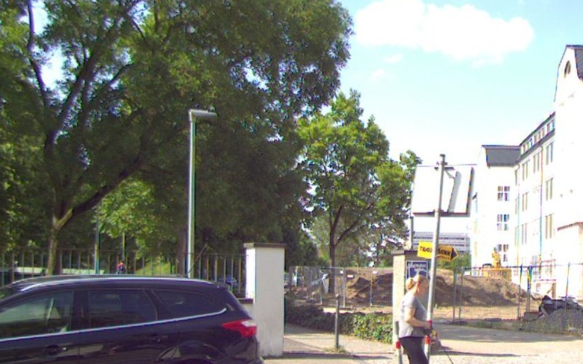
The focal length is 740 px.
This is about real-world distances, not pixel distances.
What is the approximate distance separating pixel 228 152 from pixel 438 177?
9.58m

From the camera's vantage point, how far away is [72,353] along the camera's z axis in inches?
283

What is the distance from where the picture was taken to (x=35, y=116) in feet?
59.6

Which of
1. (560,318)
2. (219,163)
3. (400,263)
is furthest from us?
(560,318)

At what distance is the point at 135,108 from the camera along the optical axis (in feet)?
66.1

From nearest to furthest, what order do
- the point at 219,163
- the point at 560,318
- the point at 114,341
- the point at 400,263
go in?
1. the point at 114,341
2. the point at 400,263
3. the point at 219,163
4. the point at 560,318

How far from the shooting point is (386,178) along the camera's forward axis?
134 feet

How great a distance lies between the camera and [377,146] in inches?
1759

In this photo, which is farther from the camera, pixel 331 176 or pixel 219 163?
pixel 331 176

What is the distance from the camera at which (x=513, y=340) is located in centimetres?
1589

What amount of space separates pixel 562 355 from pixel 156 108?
1212 centimetres

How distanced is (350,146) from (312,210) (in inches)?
164

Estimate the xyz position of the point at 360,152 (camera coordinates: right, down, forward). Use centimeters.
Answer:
(398, -160, 4209)

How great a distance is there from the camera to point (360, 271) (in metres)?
47.8

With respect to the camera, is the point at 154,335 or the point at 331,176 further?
the point at 331,176

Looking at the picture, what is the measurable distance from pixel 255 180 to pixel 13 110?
18.3 feet

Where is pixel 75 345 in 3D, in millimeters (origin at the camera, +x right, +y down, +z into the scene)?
(-2070, 1542, 7319)

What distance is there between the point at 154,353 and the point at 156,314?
0.41 metres

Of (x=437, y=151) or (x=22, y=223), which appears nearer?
(x=437, y=151)

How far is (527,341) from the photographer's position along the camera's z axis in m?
15.8

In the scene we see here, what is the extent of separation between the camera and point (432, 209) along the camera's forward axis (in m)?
9.73

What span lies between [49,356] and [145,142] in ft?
45.2

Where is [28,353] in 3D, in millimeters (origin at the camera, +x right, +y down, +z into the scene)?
(-2432, 1556, 7072)
